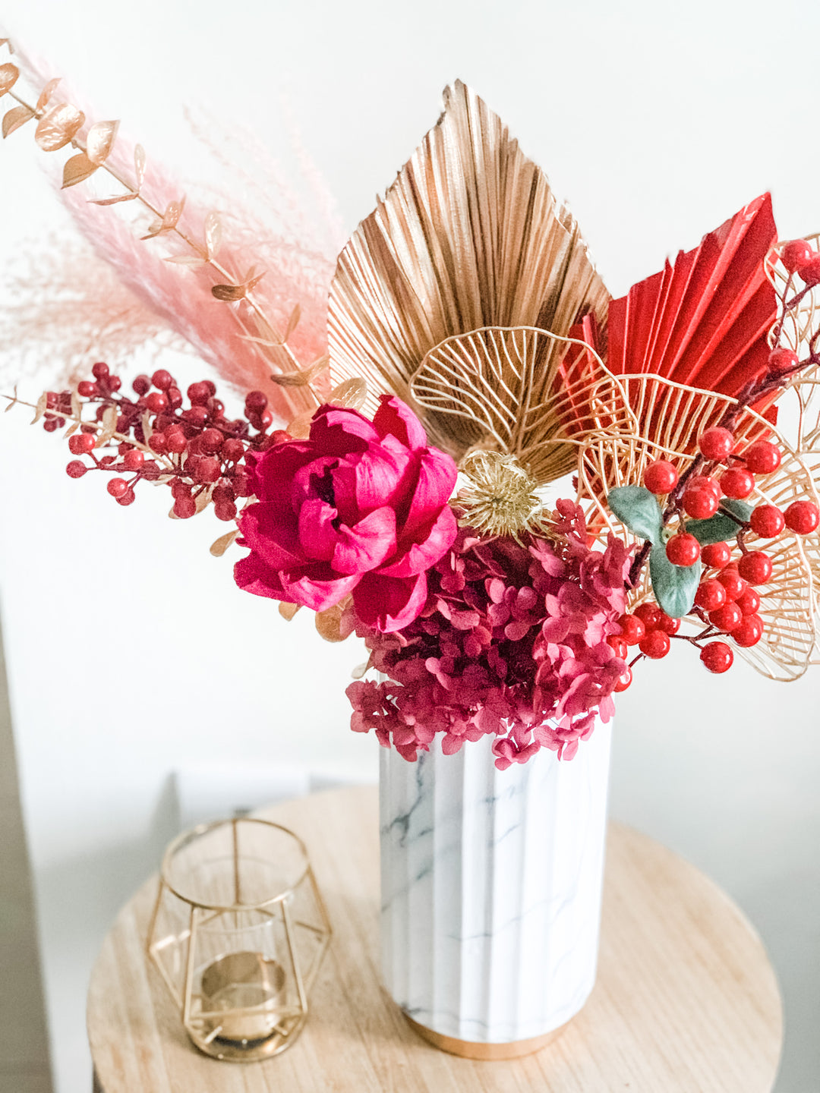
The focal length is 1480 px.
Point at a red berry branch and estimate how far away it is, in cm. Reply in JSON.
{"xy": [162, 437], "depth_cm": 68.5}
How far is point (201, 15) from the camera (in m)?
0.905
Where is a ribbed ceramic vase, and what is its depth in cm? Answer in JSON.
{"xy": [492, 891], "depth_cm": 77.5}
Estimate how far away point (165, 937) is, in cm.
96.2
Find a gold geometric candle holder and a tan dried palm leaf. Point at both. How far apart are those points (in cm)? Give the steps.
Gold geometric candle holder: pixel (240, 937), depth ≈ 94.4 cm
Tan dried palm leaf: pixel (457, 259), depth ≈ 69.4 cm
Difference in the image plane ≈ 40.6 cm
Depth difference = 94.4 - 69.4 = 25.0 cm
Distance = sqrt(difference in the image plane^2 + depth difference^2) = sqrt(40.6^2 + 25.0^2) = 47.7 cm
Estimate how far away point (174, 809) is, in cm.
119.9
